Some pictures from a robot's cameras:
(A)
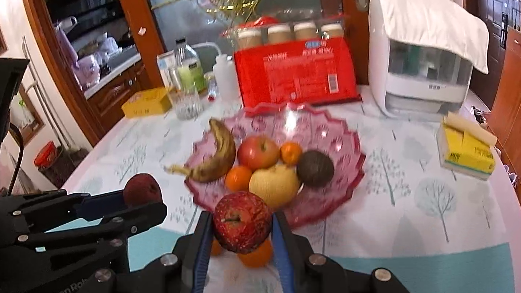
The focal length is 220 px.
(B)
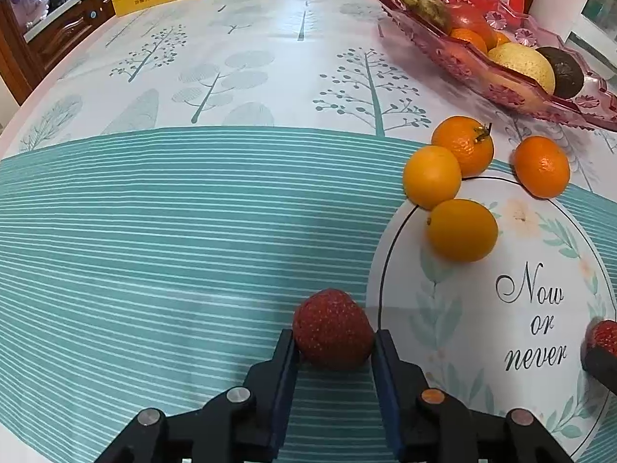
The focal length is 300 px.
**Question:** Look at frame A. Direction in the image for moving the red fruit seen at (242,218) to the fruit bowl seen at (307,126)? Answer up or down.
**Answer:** up

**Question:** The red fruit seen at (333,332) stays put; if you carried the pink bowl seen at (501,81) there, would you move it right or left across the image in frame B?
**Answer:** left

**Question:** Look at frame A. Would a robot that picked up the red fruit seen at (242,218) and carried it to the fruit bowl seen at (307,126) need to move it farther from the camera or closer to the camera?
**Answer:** farther

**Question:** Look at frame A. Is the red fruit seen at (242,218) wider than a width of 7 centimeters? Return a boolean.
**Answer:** false

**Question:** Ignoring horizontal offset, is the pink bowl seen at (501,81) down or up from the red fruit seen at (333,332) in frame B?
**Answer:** up

